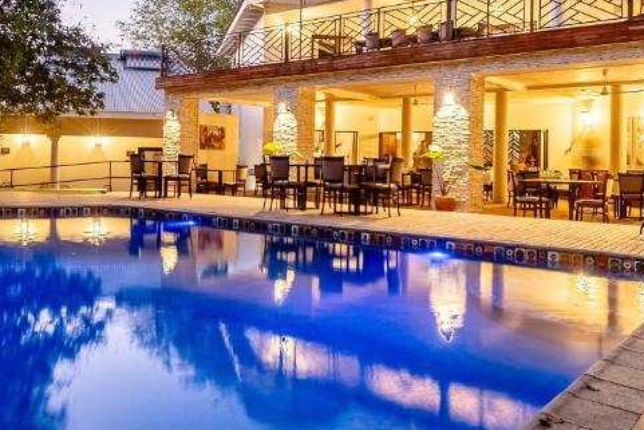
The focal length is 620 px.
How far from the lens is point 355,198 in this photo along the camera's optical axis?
40.9ft

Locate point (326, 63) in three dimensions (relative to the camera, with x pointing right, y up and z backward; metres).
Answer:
(0.03, 3.48, -14.10)

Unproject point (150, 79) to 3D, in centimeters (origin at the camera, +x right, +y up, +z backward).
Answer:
(-761, 599, -2619)

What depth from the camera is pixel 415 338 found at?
5.59m

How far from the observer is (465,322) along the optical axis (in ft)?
19.8

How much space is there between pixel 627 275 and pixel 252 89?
10472mm

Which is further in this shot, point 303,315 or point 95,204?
point 95,204

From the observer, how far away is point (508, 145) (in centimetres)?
1791

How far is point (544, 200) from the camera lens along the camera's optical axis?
12987mm

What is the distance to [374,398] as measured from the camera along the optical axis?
4.33 metres

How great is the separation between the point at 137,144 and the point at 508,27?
1410 cm

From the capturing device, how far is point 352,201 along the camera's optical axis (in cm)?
1269

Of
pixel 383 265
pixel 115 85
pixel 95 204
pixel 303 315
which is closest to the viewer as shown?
pixel 303 315

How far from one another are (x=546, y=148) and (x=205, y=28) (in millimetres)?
17515

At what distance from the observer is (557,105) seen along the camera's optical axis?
58.0 ft

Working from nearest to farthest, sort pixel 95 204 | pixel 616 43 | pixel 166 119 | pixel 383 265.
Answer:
pixel 383 265, pixel 616 43, pixel 95 204, pixel 166 119

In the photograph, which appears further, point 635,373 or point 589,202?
point 589,202

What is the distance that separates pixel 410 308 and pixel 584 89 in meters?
11.3

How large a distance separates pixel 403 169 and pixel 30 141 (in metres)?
12.9

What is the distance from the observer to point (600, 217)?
13564 millimetres

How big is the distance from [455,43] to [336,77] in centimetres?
290

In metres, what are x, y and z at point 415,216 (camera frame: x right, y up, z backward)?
(1.65, 0.03, -12.04)

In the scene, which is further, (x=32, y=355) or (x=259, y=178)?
(x=259, y=178)
